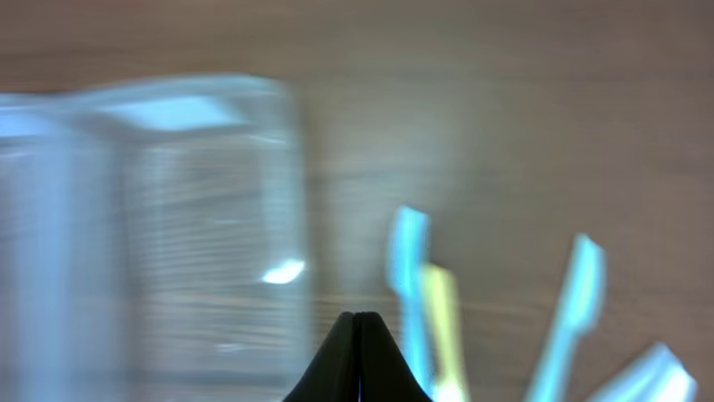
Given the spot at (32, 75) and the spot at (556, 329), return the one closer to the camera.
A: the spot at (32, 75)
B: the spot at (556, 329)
B
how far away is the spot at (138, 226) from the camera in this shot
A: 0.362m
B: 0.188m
A
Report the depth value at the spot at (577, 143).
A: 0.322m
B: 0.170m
A
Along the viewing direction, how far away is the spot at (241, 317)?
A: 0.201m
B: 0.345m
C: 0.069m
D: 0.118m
B
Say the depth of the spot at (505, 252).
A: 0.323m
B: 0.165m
A
